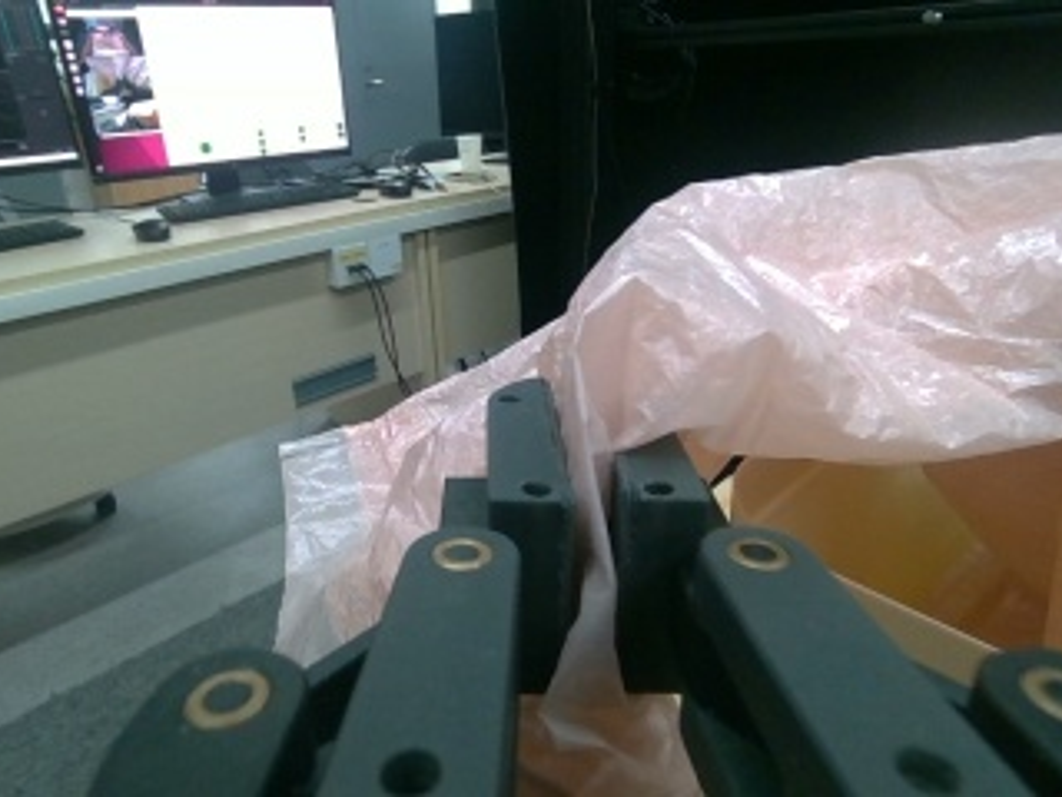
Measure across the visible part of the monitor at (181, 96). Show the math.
Physical span ~ 59.5 cm
Opposite edges: (74, 96), (343, 96)
Apparent span = 343 - 74 = 269 px
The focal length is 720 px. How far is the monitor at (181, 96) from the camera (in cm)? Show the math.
Depth = focal length * physical span / apparent span = 720 * 59.5 / 269 = 159.3 cm
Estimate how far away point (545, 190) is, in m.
1.511
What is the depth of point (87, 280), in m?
1.189
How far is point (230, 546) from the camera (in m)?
1.699
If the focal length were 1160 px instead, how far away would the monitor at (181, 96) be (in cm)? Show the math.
Depth = focal length * physical span / apparent span = 1160 * 59.5 / 269 = 256.6 cm
